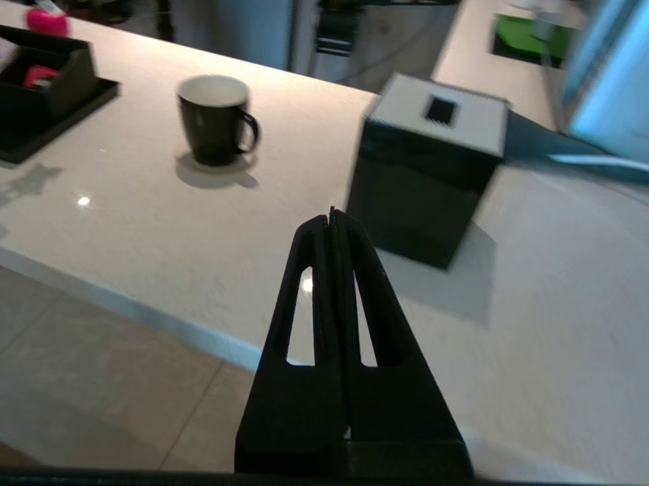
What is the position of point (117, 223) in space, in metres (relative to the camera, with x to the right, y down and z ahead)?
(-0.233, -0.022, 0.475)

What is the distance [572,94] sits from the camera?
741 millimetres

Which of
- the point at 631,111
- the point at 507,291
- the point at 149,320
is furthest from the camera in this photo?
the point at 631,111

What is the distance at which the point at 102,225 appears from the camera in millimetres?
472

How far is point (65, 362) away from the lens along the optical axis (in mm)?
1231

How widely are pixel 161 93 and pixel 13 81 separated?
0.686ft

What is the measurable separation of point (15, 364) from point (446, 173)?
1.36 m

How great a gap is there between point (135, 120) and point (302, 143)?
0.25 meters

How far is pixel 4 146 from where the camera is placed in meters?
0.54

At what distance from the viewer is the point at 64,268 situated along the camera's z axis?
41.8 cm

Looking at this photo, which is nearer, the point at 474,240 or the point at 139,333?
the point at 474,240

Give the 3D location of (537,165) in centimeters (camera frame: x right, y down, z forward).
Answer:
(32.0, -11.8, 68.0)

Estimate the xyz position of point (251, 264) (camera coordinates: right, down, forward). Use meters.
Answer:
(-0.078, 0.023, 0.459)

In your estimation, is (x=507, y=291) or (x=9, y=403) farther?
(x=9, y=403)

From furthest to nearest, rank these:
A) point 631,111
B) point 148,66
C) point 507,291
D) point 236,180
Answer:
1. point 148,66
2. point 631,111
3. point 236,180
4. point 507,291

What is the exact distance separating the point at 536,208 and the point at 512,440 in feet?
1.13

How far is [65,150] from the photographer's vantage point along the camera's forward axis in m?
0.56

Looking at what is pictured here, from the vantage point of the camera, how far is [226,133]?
53.9 centimetres

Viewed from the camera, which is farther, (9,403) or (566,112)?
(9,403)

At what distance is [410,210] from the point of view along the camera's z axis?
44.8 centimetres

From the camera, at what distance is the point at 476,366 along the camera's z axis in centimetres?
40.6

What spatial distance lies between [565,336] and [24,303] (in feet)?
4.96

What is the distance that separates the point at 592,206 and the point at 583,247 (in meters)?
0.10
